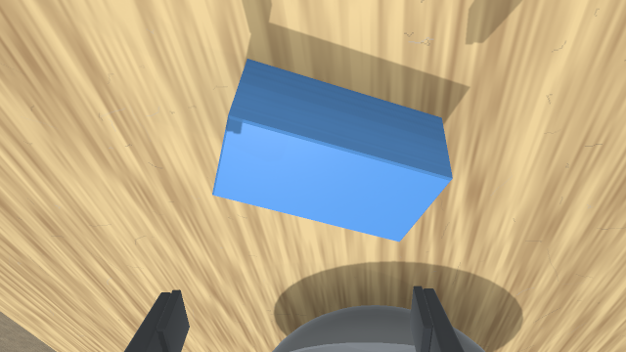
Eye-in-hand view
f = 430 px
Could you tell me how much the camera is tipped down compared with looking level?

42 deg

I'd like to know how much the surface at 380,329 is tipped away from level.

60 deg

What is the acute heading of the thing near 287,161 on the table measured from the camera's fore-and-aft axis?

78 deg

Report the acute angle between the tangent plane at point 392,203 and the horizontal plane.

0 deg

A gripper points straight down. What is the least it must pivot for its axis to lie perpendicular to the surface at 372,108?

90 deg

